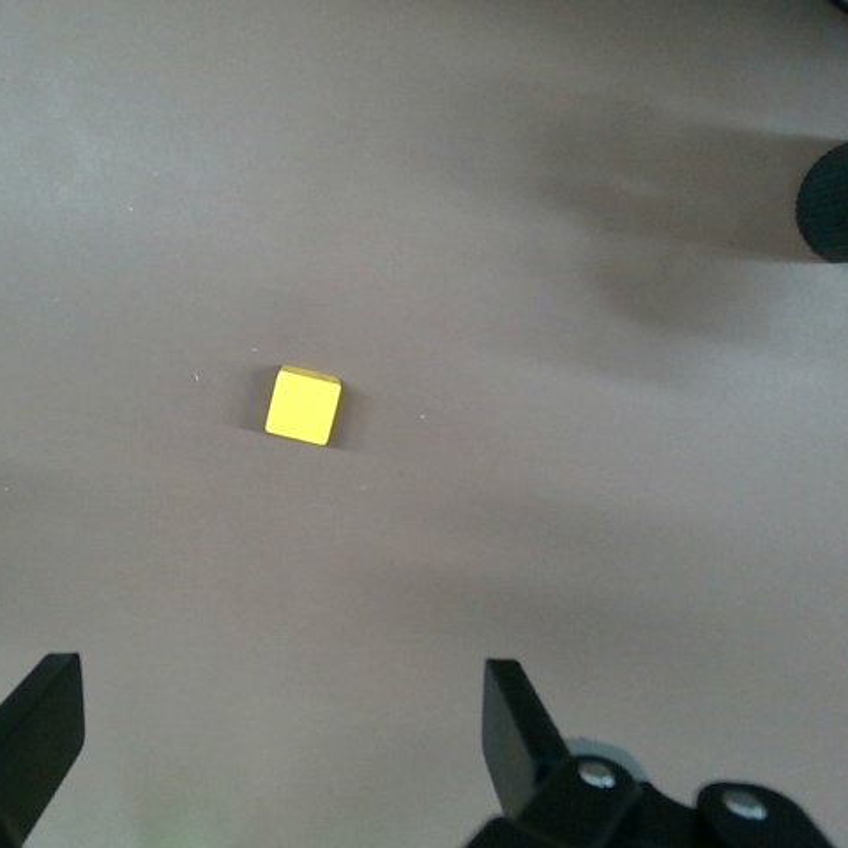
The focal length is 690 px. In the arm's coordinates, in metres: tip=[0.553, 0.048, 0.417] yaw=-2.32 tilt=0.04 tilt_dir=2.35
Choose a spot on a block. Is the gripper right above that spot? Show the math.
Block: at (301, 405)
Where the gripper would land: (316, 430)
Gap right in the picture ≈ -0.011 m
Gap up in the picture ≈ 0.020 m
Picture right, in the arm's axes = (cos(yaw), sin(yaw)) = (cos(-2.32), sin(-2.32)) = (-0.681, -0.732)
Picture up, in the arm's axes = (-sin(yaw), cos(yaw)) = (0.732, -0.681)
Move = gap right × picture right + gap up × picture up = -0.011 × (-0.681, -0.732) + 0.020 × (0.732, -0.681) = (0.022, -0.006) m
New position = tip + move = (0.553, 0.048) + (0.022, -0.006) = (0.575, 0.042) m
Distance to move = √(0.022² + (-0.006)²) = 0.023 m
Lined up (within 0.02 m)? 0.023 ≥ 0.02, so no
